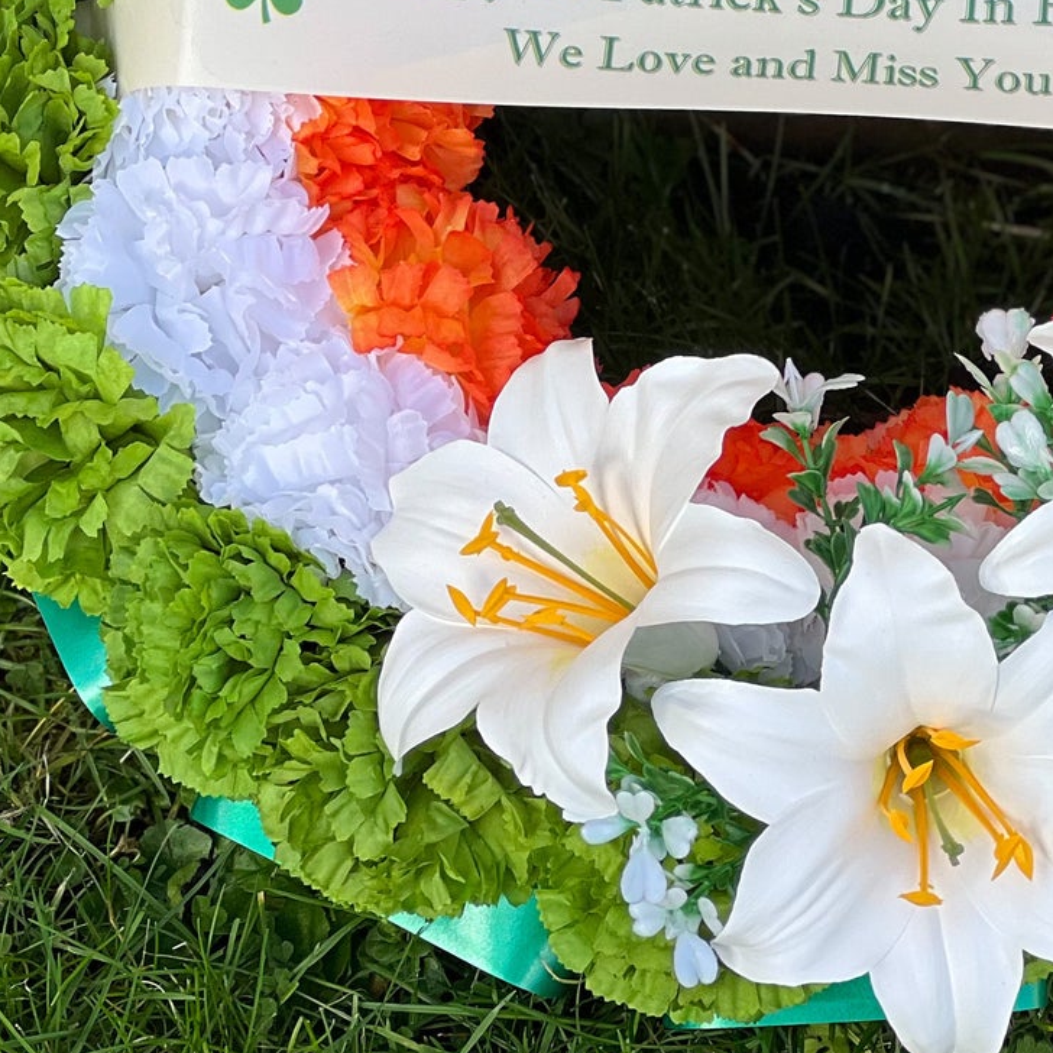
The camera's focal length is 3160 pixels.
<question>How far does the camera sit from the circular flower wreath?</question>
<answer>Around 59.8 cm.</answer>
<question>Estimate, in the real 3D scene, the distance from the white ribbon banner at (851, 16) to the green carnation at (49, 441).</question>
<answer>~19.0 cm</answer>
